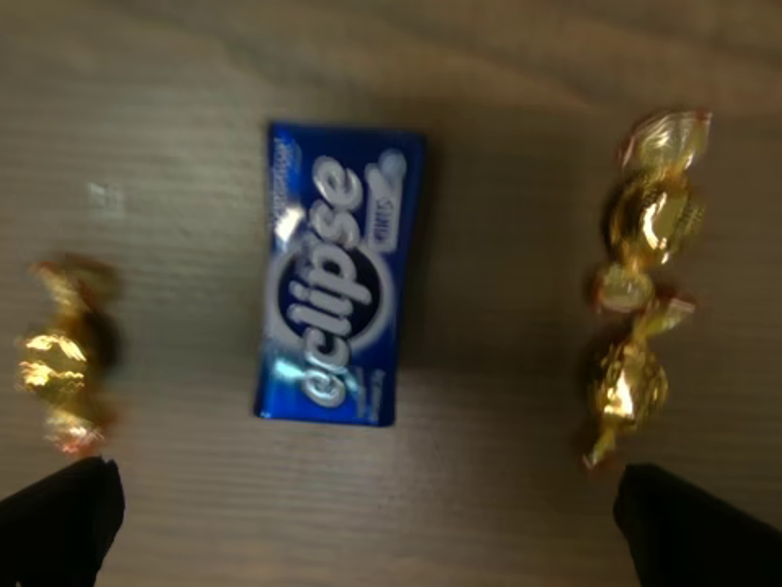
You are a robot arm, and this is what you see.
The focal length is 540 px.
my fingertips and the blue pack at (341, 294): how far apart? Around 0.048 metres.
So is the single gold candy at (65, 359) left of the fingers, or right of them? Left.
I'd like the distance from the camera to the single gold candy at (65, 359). Around 0.150 metres.
